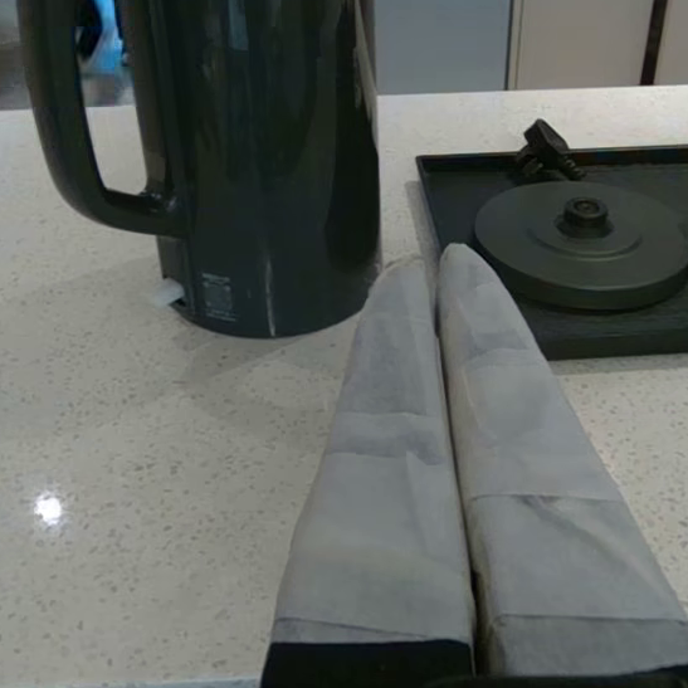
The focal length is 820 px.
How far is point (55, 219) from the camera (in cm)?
60.0
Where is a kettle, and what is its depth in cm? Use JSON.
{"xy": [254, 103], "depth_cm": 40.0}
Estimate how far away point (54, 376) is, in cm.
45.4
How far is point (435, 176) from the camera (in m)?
0.638
